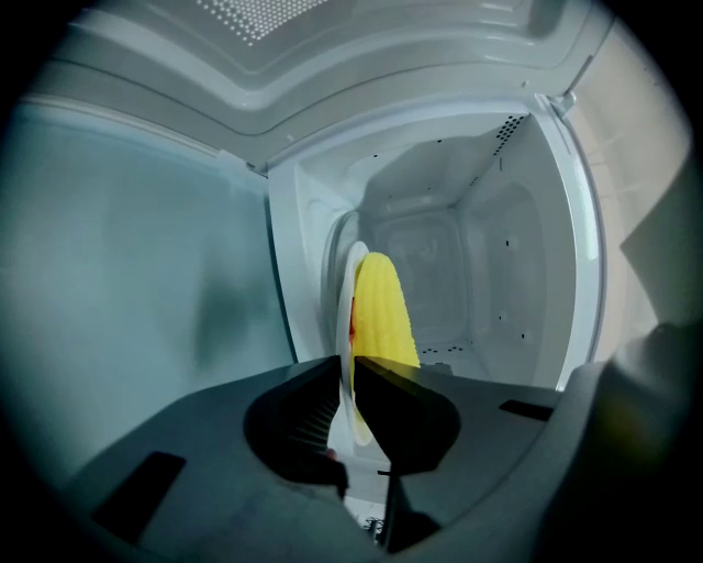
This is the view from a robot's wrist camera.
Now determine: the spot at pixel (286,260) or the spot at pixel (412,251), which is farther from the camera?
spot at pixel (412,251)
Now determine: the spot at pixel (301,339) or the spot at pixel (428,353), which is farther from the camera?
spot at pixel (428,353)
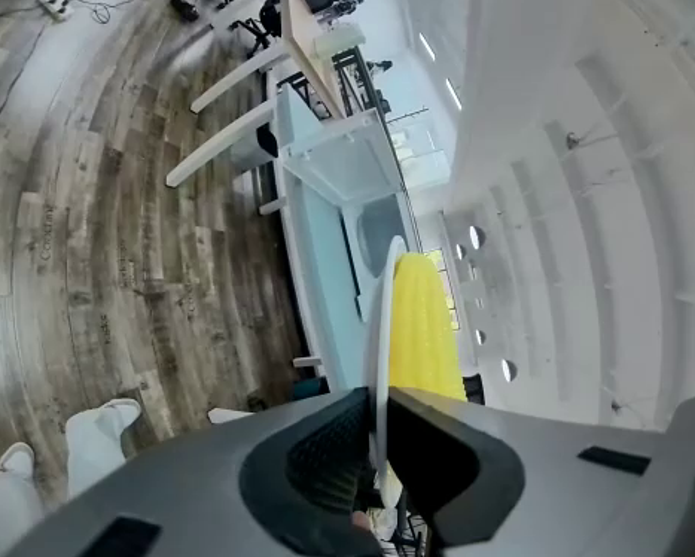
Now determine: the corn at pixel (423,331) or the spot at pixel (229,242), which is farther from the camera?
spot at pixel (229,242)
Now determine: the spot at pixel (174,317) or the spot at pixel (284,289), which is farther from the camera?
spot at pixel (284,289)
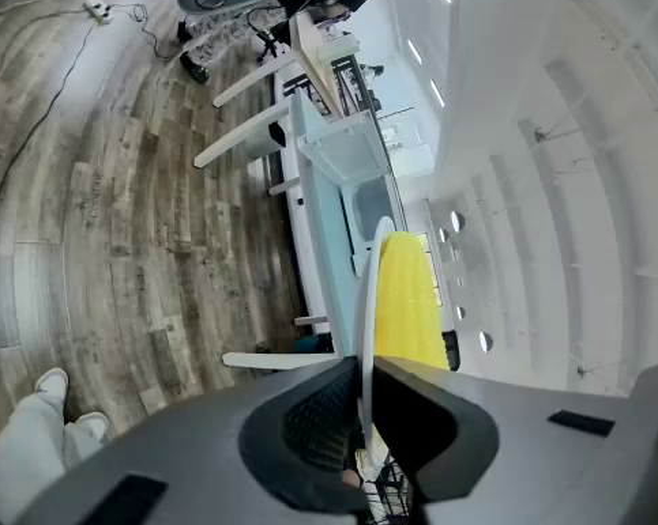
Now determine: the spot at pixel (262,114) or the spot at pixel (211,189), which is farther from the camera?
spot at pixel (211,189)
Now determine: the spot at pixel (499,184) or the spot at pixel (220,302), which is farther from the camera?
spot at pixel (499,184)
